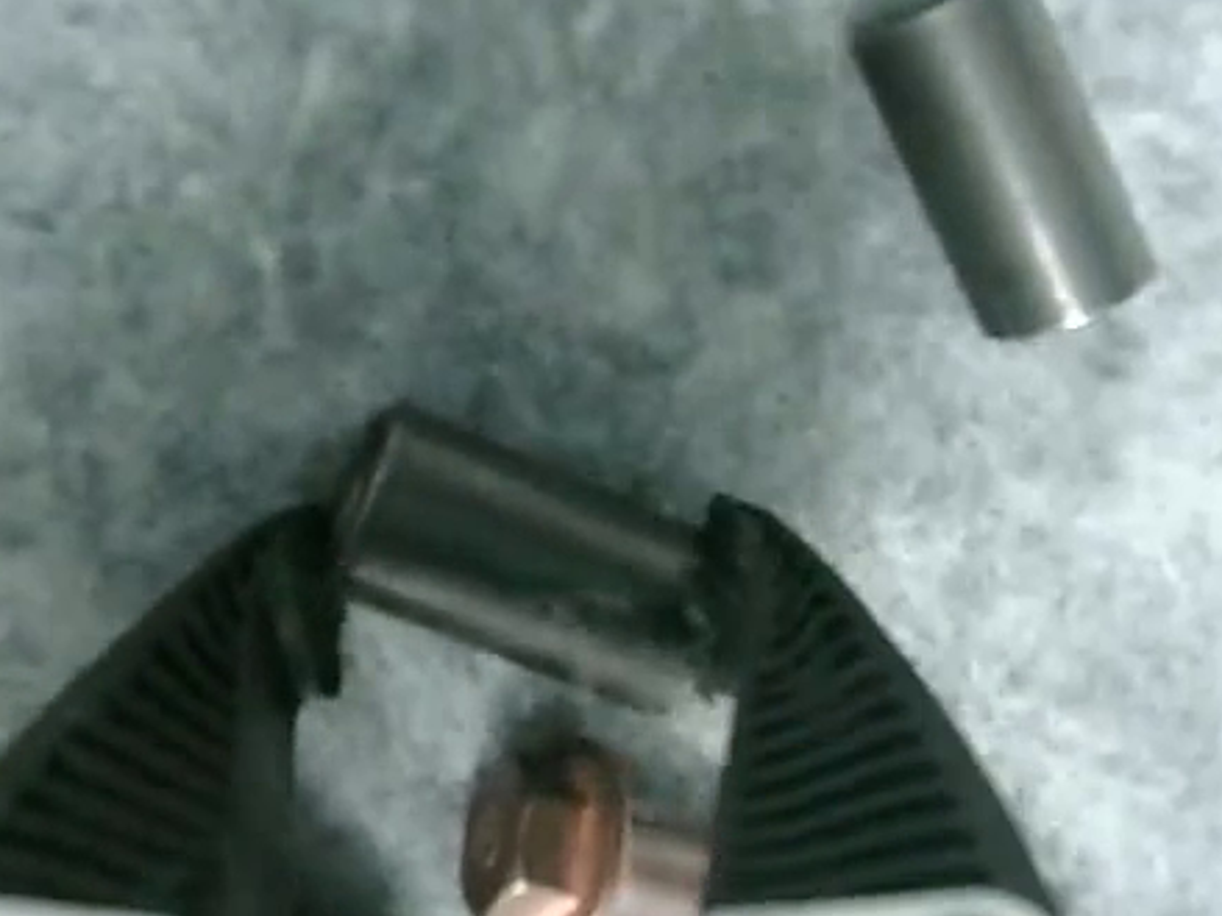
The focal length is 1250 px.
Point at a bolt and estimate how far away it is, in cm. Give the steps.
Location: (563, 867)
Opposite edges: (464, 885), (655, 824)
Span in the image = sqrt((655 - 464)^2 + (885 - 824)^2) = 201 px
Real span: about 1.9 cm
Distance = focal length * real span / span in the image = 1250 * 1.9 / 201 = 11.8 cm
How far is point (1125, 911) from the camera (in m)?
0.129
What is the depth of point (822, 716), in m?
0.094
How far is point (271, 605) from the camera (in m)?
0.103
